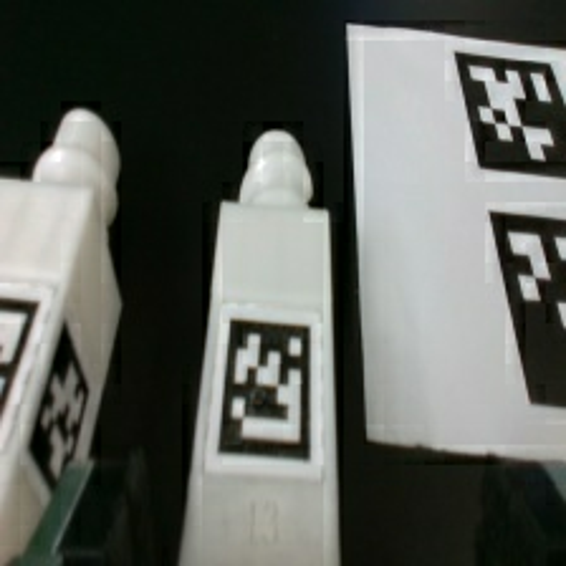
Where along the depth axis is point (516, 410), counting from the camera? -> 0.126m
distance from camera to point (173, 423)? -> 0.120m
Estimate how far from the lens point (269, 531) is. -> 0.080m
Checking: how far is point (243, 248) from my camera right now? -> 0.107m
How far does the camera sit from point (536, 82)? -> 0.194m
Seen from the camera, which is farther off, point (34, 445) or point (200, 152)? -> Point (200, 152)
